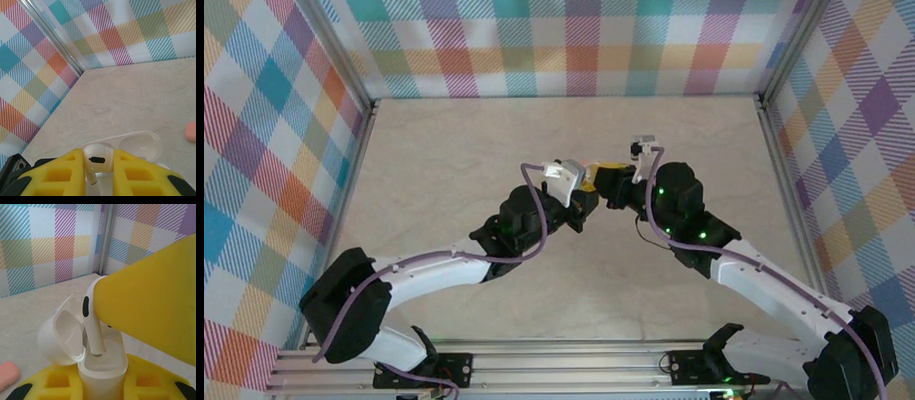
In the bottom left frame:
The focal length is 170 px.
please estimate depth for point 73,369 0.069 meters.
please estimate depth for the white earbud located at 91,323 0.064 meters.
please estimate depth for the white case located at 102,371 0.063 meters.
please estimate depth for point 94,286 0.062 meters.
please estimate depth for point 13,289 0.556 meters.
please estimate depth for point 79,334 0.079 meters.
